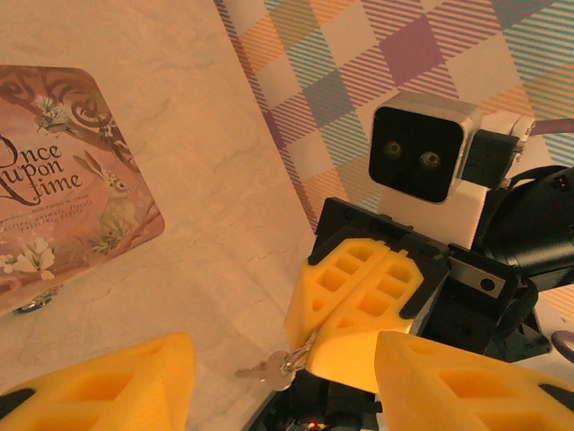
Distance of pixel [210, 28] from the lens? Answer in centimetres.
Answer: Roughly 68.1 cm.
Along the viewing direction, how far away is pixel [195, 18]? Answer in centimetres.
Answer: Roughly 64.9 cm.
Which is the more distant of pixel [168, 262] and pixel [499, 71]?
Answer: Pixel [499, 71].
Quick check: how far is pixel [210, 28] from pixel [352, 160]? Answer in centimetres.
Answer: Roughly 38.4 cm.
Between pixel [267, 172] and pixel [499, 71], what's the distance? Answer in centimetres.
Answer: Roughly 43.0 cm.
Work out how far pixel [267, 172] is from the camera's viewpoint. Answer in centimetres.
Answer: Roughly 68.3 cm.
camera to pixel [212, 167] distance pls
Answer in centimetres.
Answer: Roughly 56.4 cm.
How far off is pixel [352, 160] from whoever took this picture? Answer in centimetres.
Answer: Roughly 73.3 cm.
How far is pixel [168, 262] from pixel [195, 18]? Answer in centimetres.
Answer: Roughly 47.1 cm.
